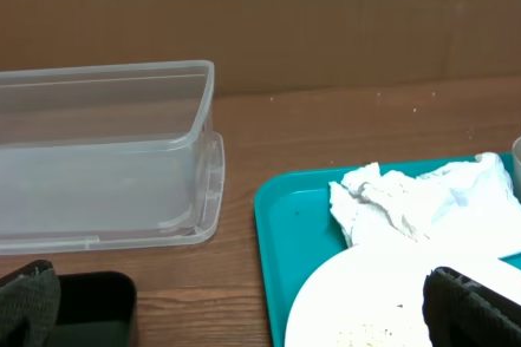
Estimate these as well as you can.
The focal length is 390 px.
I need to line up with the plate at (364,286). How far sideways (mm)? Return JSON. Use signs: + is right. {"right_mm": 84}
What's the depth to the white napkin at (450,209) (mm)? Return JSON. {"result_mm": 319}
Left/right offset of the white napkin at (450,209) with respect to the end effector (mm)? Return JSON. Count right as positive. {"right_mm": 173}
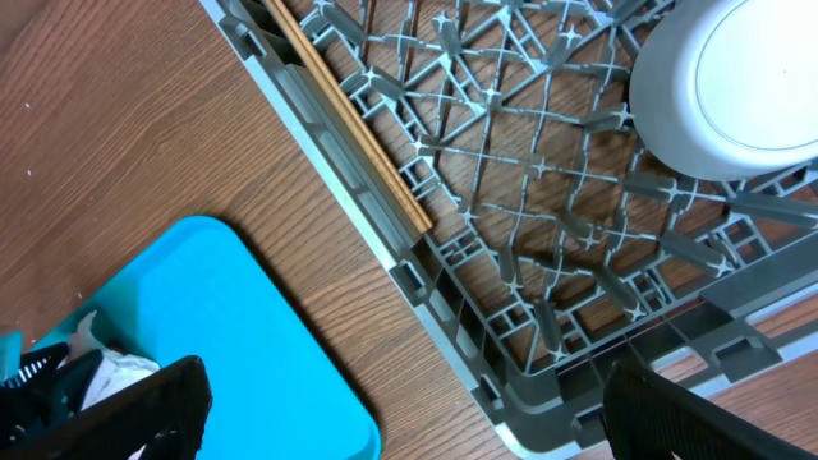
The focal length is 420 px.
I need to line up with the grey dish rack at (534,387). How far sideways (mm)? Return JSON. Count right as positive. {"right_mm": 101}
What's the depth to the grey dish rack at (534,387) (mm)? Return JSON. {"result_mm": 327}
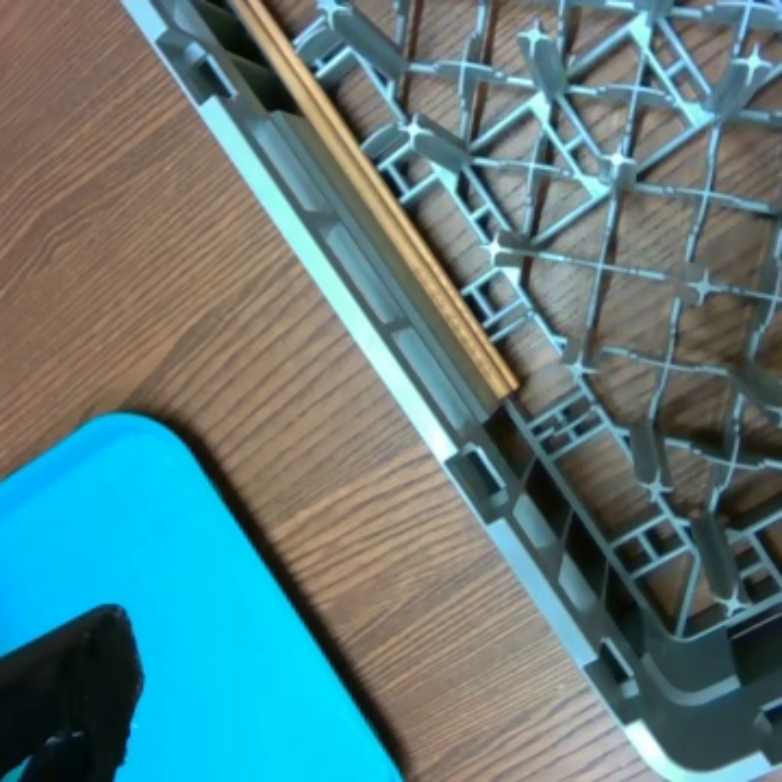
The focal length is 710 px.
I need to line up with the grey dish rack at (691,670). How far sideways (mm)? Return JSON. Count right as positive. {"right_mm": 99}
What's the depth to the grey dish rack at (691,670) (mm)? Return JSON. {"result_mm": 319}
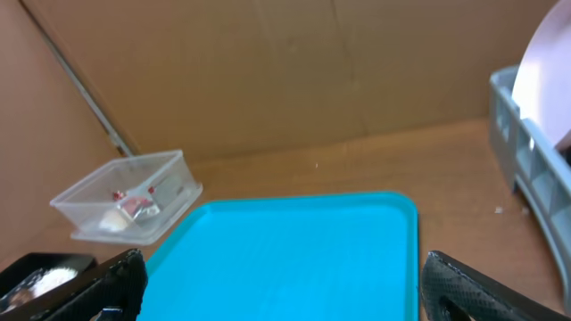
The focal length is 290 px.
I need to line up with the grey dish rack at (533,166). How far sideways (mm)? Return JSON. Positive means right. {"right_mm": 253}
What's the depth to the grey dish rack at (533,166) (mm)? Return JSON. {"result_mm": 290}
